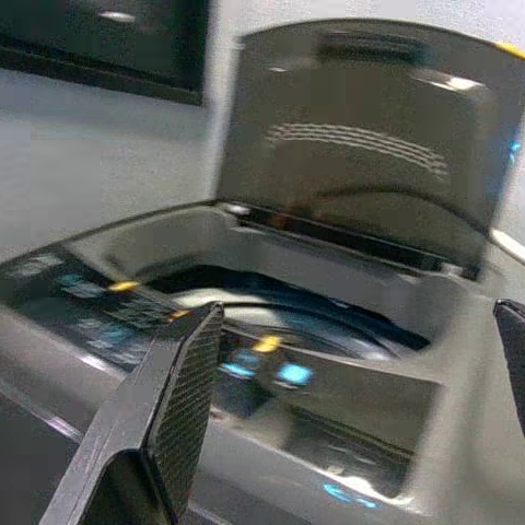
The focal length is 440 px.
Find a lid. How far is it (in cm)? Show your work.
Location: (374, 128)
Endpoints: (344, 229), (397, 22)
Apparent size = sqrt((397 - 344)^2 + (229 - 22)^2) = 214 px
Real size: about 26.4 cm
Distance = focal length * real size / apparent size = 440 * 26.4 / 214 = 54.3 cm
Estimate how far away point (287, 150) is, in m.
0.626
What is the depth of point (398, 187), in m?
0.564
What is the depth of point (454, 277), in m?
0.508
